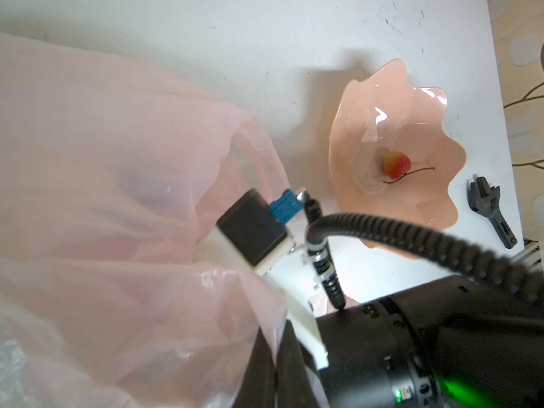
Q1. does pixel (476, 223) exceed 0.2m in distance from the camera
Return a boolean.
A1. True

